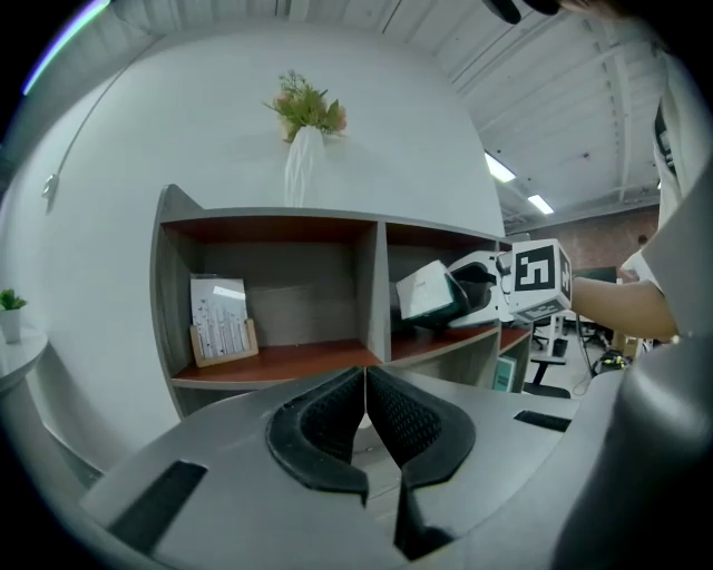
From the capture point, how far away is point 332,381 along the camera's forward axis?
3.29 inches

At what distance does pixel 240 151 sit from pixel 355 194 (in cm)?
28.8

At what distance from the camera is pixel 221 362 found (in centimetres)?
20.7

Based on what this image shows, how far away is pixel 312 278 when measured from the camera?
327 millimetres

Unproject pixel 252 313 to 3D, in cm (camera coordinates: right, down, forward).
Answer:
(-20.4, 5.6, 28.7)

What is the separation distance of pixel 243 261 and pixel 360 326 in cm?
26.1

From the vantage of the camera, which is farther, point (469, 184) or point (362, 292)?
point (469, 184)

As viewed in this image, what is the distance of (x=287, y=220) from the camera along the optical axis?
0.690 ft

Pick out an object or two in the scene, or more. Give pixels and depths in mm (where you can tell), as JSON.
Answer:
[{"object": "pack", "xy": [425, 293], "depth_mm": 244}, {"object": "plant", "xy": [304, 109]}, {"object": "red-brown shelf board", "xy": [445, 343], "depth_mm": 285}, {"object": "wooden holder", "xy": [220, 323], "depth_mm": 226}]

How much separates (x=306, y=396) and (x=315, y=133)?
400 mm

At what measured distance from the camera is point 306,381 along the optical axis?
3.23 inches

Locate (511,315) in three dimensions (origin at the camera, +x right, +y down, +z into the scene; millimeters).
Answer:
(204, 42, 178)

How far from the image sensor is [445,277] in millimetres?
228

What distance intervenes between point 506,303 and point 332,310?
30.0 centimetres

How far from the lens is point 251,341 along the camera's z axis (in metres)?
0.254

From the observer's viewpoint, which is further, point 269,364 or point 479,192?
point 479,192

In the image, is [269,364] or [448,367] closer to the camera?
[269,364]

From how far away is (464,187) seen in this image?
0.485m
